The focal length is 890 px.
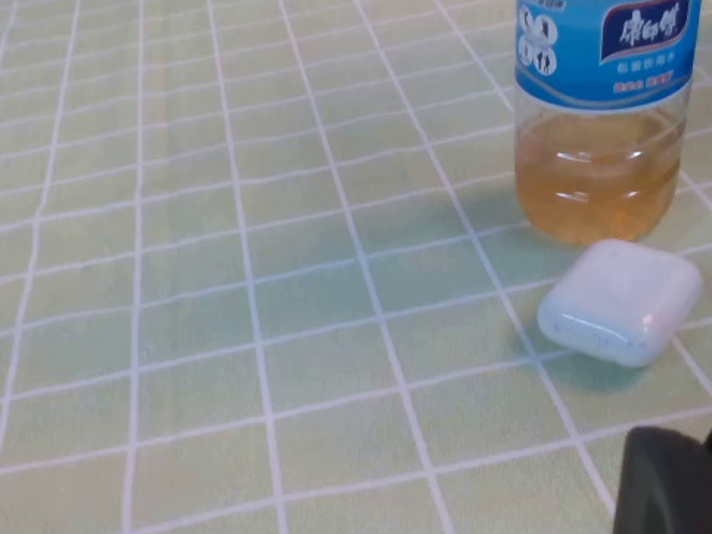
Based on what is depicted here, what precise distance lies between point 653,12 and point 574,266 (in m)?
0.09

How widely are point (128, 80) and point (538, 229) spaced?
0.941 ft

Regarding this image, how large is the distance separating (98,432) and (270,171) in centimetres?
16.6

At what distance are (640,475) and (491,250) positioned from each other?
261 mm

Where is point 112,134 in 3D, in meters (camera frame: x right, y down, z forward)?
(-0.130, -0.070, 0.479)

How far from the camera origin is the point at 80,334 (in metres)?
0.35

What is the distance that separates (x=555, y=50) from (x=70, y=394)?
8.23 inches

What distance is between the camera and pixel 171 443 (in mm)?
297

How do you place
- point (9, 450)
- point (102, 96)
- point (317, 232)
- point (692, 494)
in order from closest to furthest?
point (692, 494) → point (9, 450) → point (317, 232) → point (102, 96)

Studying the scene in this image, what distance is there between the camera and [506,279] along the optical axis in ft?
1.11

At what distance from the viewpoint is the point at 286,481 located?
27.7 centimetres

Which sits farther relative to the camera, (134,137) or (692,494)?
(134,137)

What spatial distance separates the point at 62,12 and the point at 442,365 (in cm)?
46.1

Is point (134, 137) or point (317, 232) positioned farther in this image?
point (134, 137)

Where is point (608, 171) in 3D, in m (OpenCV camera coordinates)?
(0.090, -0.034, 0.324)

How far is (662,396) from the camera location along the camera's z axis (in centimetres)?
28.3

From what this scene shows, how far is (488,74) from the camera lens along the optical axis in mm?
472

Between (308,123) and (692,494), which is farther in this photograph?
(308,123)

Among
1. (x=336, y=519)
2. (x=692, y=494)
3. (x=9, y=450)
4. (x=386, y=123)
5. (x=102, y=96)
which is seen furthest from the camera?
(x=102, y=96)

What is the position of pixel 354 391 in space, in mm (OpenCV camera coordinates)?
(0, 43, 303)

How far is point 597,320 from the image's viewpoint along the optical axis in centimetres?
29.0

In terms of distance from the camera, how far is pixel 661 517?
3.41 inches

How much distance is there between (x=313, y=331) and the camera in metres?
0.33
